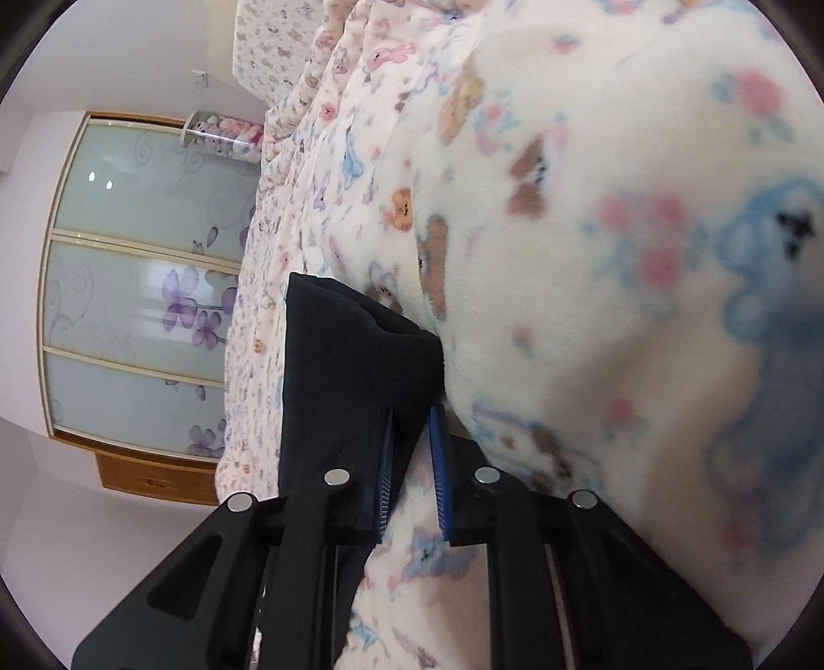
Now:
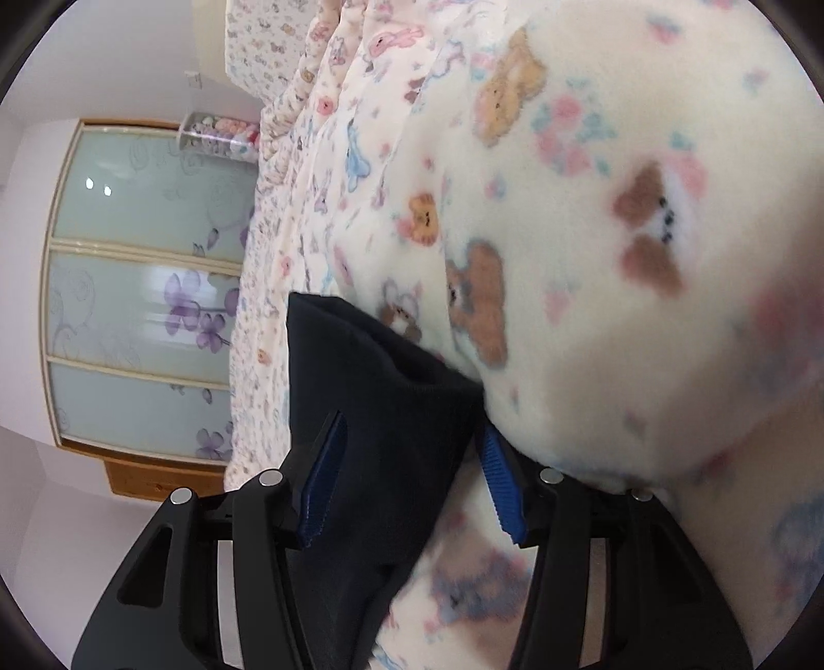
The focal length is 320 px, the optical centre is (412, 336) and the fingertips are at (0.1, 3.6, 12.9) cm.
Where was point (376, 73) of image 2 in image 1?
[373, 85]
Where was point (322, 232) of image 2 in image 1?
[319, 226]
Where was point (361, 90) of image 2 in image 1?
[359, 100]
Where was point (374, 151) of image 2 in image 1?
[367, 154]
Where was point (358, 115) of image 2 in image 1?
[355, 122]
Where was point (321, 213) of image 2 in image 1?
[319, 210]
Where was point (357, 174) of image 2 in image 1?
[352, 174]
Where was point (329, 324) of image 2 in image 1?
[325, 298]
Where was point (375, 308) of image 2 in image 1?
[363, 287]
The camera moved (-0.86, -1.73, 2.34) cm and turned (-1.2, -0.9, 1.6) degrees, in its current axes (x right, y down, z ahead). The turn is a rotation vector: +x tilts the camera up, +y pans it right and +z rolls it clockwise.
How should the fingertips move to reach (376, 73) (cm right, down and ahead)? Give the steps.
Same point in image 1: (373, 85)
Lens distortion: too large to triangulate
Depth ≈ 16.4 cm
Right of the camera ≈ -2.5 cm
Down from the camera ≈ -18.1 cm
Offset = (right, down, depth) - fingertips = (-2.5, -18.1, 16.4) - (0.1, 3.6, 12.9) = (-2.6, -21.7, 3.5) cm
Between the fingers? no
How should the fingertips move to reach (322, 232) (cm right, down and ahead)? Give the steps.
Same point in image 1: (319, 226)
Lens distortion: too large to triangulate
Depth ≈ 25.7 cm
Right of the camera ≈ -7.8 cm
Down from the camera ≈ -9.0 cm
Offset = (right, down, depth) - fingertips = (-7.8, -9.0, 25.7) - (0.1, 3.6, 12.9) = (-7.9, -12.6, 12.8) cm
Between the fingers? no
